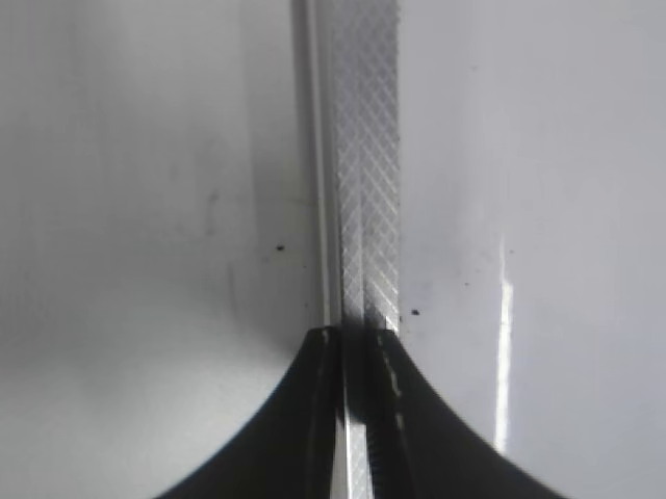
[request] Estimate the distance between the camera and the spot at pixel (79, 62). Use a full sentence.
[reply] The estimated depth of the spot at pixel (79, 62) from the camera is 0.102 m.
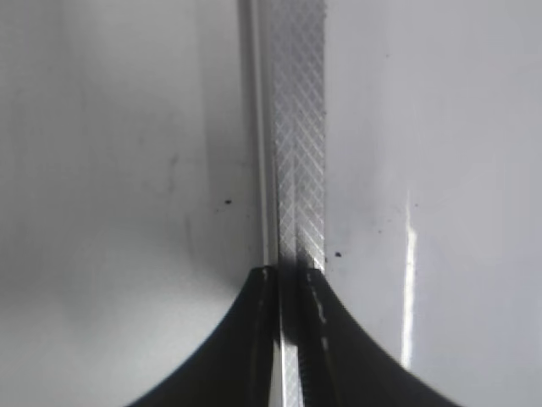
[request] Estimate the distance between the camera and the spot at pixel (110, 310). Use a full sentence.
[reply] The estimated depth of the spot at pixel (110, 310) from the camera is 0.114 m.
